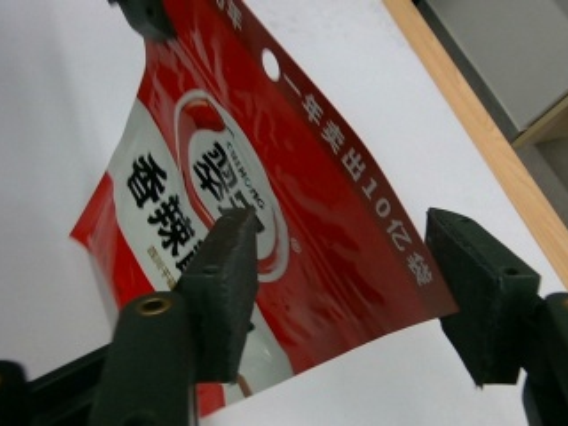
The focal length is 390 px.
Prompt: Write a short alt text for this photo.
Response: Red and white food packet near black gripper fingers

Prompt: how far away is the packet at (288, 178) from the camera in this shot
Roughly is fine.
Response: Around 5 in.

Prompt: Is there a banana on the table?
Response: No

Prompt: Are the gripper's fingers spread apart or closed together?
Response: Spread apart

